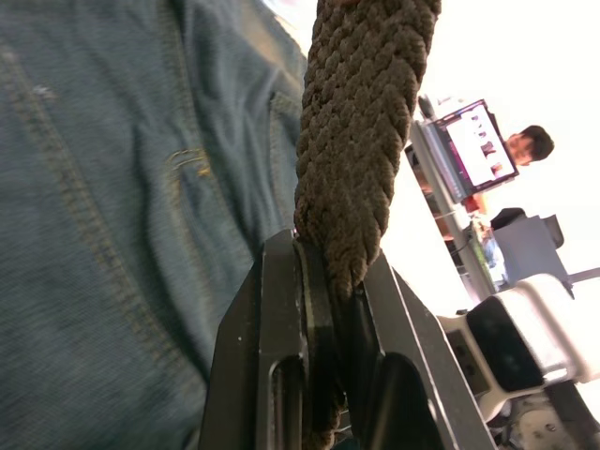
If I'm looking through this camera, how far away is point x=206, y=345?
a) 30.0 cm
b) 17.8 cm
b)
What's the depth of point x=142, y=196 in this frame?
a) 18.6 cm
b) 9.0 cm
a)
Is it point x=421, y=318 or point x=288, y=87 that's closer to the camera?
a) point x=421, y=318
b) point x=288, y=87
a)
Compare the depth of point x=139, y=182 and point x=362, y=412; which is closer to the camera?
a) point x=139, y=182
b) point x=362, y=412
b)
the camera and point x=315, y=119 more than 10 cm apart?
a) Yes
b) No
b)
